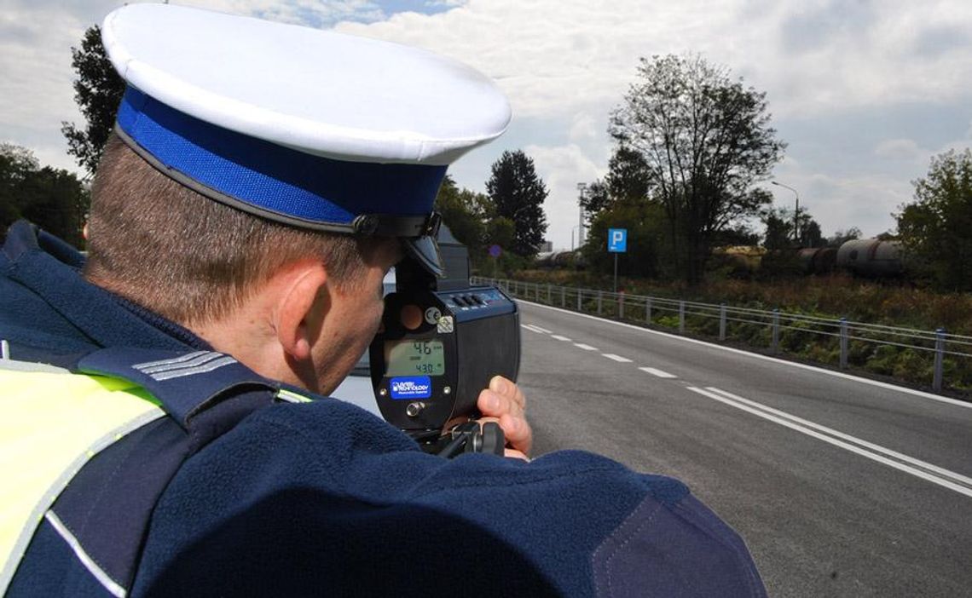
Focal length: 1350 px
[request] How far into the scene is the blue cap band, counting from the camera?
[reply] about 0.840 m
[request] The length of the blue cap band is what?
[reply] about 0.203 m
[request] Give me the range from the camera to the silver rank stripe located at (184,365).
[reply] about 0.773 m
